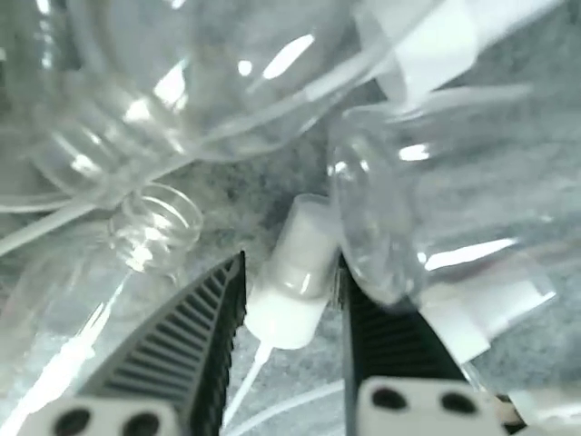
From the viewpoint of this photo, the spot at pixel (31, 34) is 0.095 meters away.
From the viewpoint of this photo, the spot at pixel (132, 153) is 0.109 meters away.
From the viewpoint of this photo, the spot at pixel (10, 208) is 0.115 meters away.
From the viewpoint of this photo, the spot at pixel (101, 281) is 0.130 meters away.
